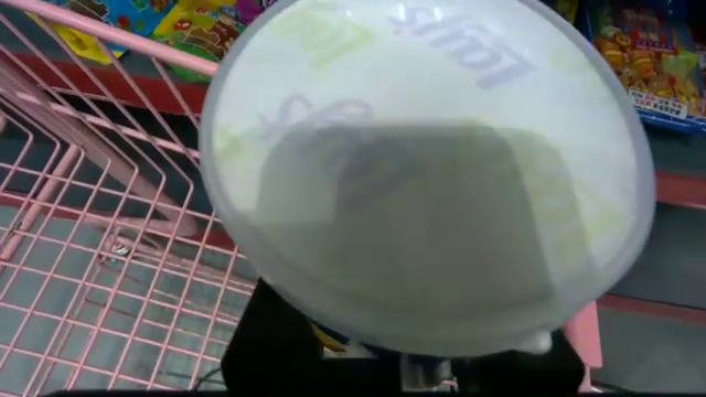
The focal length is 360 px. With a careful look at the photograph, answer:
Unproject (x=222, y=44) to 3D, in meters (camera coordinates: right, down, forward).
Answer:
(-0.150, -0.181, 0.409)

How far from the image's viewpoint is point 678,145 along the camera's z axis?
43.5 cm

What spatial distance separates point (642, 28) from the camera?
47.8 cm

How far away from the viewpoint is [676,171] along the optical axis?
16.81 inches

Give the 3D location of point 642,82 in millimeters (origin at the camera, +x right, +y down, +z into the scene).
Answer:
(352, -148, 436)

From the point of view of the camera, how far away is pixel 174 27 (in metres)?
0.406

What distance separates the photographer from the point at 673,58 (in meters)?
0.460

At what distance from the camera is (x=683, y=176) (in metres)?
0.428

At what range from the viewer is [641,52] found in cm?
45.8

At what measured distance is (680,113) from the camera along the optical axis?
16.63 inches

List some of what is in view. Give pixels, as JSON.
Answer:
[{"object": "lid", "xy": [429, 175]}]
